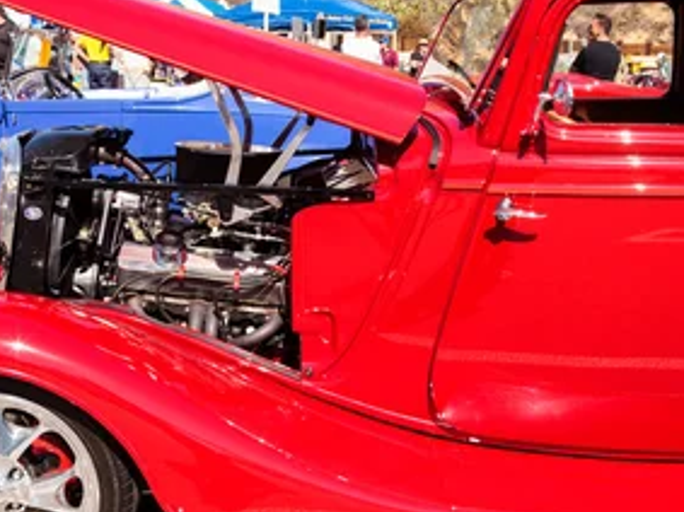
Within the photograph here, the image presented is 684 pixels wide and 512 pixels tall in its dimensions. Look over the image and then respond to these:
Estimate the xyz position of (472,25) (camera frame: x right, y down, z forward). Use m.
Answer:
(0.45, -0.80, 3.19)

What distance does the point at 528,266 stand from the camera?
2469 millimetres

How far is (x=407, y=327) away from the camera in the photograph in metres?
2.59

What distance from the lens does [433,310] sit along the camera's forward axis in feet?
8.36

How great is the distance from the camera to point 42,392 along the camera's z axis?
242 cm

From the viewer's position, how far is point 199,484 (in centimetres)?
236

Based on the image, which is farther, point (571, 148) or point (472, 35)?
point (472, 35)

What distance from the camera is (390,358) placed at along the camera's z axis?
8.58 ft

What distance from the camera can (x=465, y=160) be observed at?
2495 mm

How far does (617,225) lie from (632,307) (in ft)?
0.75

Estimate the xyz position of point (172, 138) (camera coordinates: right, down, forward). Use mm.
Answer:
(-1067, -741, 5799)

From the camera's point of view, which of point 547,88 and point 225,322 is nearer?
point 547,88

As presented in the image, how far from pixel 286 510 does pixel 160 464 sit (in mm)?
339

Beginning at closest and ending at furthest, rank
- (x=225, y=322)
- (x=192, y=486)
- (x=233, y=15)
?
(x=192, y=486) → (x=225, y=322) → (x=233, y=15)

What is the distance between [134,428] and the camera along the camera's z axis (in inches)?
92.5

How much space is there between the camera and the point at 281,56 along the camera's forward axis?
2496 mm

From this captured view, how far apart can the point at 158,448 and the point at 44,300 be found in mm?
590

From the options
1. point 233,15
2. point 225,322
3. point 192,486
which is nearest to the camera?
point 192,486

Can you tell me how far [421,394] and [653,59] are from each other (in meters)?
1.59

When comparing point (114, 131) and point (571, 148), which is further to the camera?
point (114, 131)

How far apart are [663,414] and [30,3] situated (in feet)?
6.73

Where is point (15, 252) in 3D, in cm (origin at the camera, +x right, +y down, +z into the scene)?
(-104, -1, 294)

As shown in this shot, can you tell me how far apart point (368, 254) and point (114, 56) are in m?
10.6
